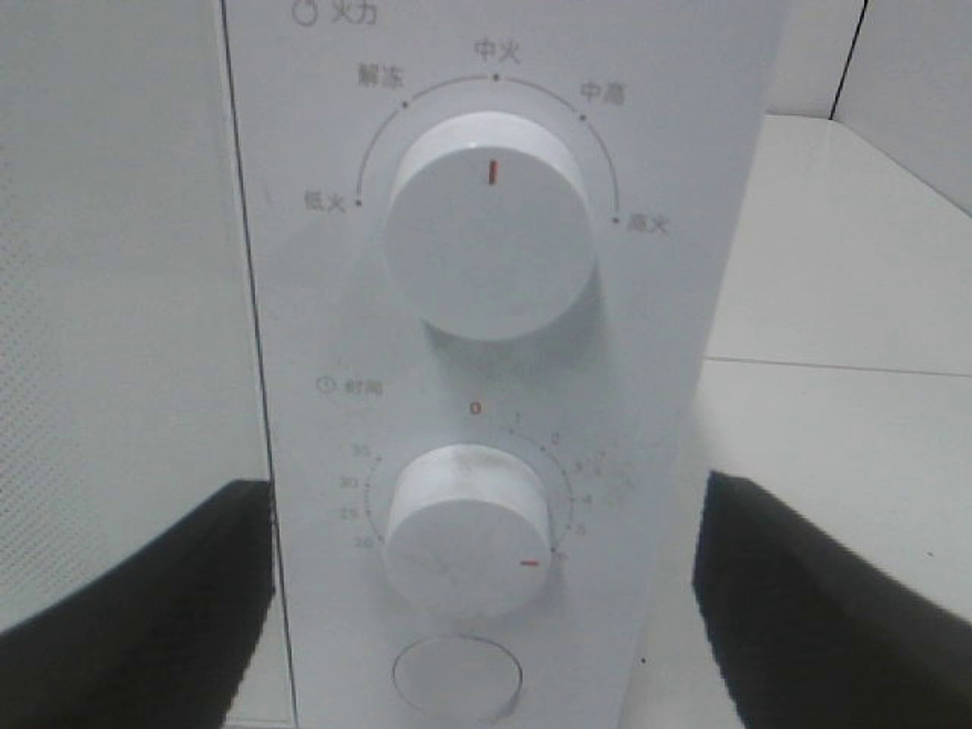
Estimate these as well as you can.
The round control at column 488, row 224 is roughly 1.4 inches across.
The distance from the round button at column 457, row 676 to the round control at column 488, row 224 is 5.7 inches.
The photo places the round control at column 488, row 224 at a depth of 5.2 inches.
